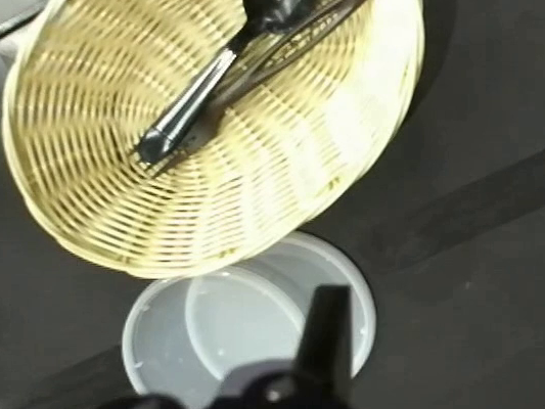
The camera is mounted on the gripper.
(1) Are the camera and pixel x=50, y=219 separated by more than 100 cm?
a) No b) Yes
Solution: a
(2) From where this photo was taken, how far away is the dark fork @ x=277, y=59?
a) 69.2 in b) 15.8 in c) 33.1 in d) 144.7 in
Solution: b
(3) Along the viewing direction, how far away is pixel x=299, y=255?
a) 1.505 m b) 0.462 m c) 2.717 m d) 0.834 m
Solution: b
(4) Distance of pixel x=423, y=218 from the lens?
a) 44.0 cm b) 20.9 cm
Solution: a
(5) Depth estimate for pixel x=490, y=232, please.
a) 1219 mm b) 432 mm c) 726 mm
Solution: b
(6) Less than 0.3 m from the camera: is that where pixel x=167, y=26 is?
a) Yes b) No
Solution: b
